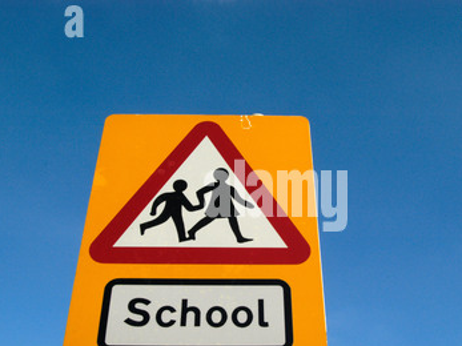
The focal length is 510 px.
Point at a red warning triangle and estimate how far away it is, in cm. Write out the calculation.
Location: (191, 249)
Opposite edges: (100, 233), (284, 214)
Apparent size = √((284 - 100)² + (233 - 214)²) = 185 px
Real size ≈ 57.0 cm
Distance from the camera = focal length · real size / apparent size = 510 · 57.0 / 185 = 157.1 cm
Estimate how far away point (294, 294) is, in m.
1.484
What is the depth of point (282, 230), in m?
1.595
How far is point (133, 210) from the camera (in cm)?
161.2
